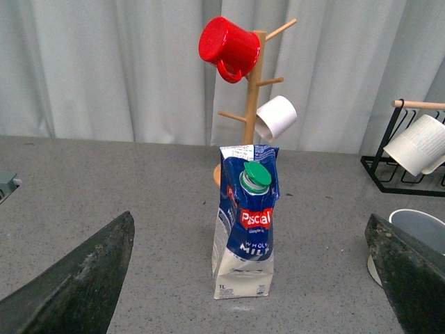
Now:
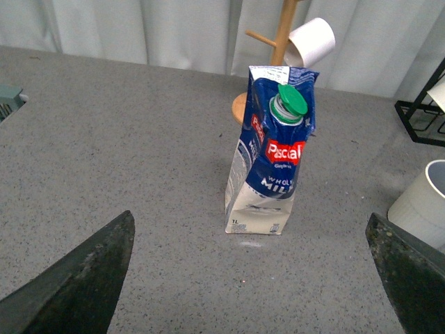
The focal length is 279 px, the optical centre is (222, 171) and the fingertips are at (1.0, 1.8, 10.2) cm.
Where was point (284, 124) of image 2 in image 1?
[253, 195]
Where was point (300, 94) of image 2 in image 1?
[264, 167]
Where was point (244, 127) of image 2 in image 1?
[222, 196]
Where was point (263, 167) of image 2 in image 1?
[240, 233]
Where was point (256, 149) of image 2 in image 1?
[233, 216]
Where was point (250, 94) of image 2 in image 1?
[223, 170]
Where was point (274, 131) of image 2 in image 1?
[245, 201]
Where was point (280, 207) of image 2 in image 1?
[261, 269]
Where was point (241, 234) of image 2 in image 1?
[230, 299]
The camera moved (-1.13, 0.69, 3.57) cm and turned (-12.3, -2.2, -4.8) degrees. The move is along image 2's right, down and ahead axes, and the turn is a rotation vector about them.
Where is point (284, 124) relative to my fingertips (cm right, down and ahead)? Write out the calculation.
Match in image 1: (253, 195)
Lens distortion: small
Corrected for the turn = (253, 195) rotated by (12.3, 2.2, 4.8) degrees = (264, 138)
Shift in x = 264 - 284 = -20 px
Pixels from centre = 264 - 222 = 42 px
Depth = (focal length * move right - pixels from centre * move ahead) / shift = (279 * (-1.13) - 42 * 3.57) / (-20) = (-315.27 - 149.94) / (-20) = -465.21 / (-20) = 23.3 cm
Right of the camera = (x - centre x) * depth / focal length = (284 - 222) * 23.3 / 279 = 5.2 cm
Down from the camera = (y - centre y) * depth / focal length = (124 - 171) * 23.3 / 279 = -3.9 cm
From the fingertips = (right, down, depth) - fingertips = (5.2, -3.9, 23.3) - (1.0, 1.8, 10.2) = (4.2, -5.7, 13.1) cm
If I closed now, would that point be between the fingertips? no
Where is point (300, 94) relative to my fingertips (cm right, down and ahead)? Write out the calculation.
Match in image 1: (264, 167)
Lens distortion: small
Corrected for the turn = (264, 167) rotated by (12.3, 2.2, 4.8) degrees = (279, 110)
Shift in x = 279 - 300 = -21 px
Pixels from centre = 279 - 222 = 57 px
Depth = (focal length * move right - pixels from centre * move ahead) / shift = (279 * (-1.13) - 57 * 3.57) / (-21) = (-315.27 - 203.49) / (-21) = -518.76 / (-21) = 24.7 cm
Right of the camera = (x - centre x) * depth / focal length = (300 - 222) * 24.7 / 279 = 6.9 cm
Down from the camera = (y - centre y) * depth / focal length = (94 - 171) * 24.7 / 279 = -6.8 cm
From the fingertips = (right, down, depth) - fingertips = (6.9, -6.8, 24.7) - (1.0, 1.8, 10.2) = (5.9, -8.6, 14.5) cm
If I closed now, would that point be between the fingertips? no
